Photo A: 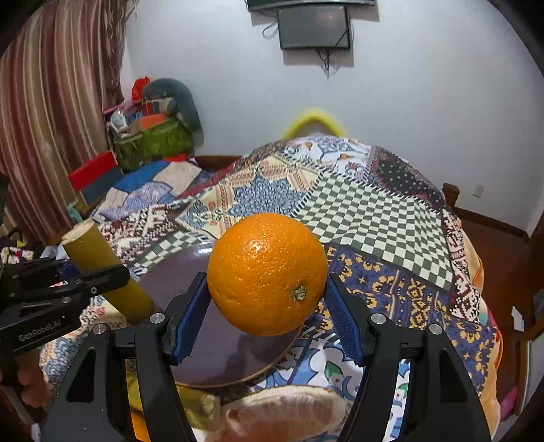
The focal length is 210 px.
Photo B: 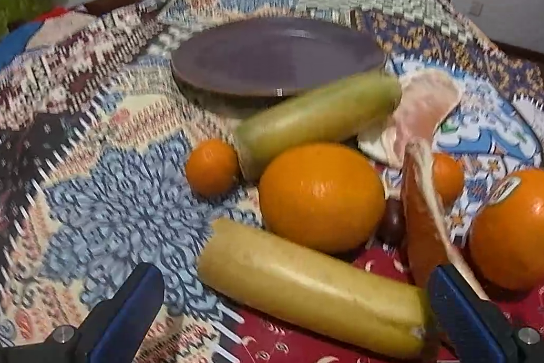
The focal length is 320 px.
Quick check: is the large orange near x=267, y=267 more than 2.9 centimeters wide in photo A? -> yes
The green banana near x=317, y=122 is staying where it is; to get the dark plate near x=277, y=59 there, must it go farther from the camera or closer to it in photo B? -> closer
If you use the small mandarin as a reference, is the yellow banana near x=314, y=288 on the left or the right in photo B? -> right
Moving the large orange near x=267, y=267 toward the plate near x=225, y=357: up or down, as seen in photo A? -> down
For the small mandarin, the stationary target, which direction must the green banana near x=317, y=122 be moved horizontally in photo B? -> left
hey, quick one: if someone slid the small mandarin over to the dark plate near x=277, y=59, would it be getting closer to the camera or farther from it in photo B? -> farther
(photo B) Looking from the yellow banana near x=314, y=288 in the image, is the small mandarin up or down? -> up
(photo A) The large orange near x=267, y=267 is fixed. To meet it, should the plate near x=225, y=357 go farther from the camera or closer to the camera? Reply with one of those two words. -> closer
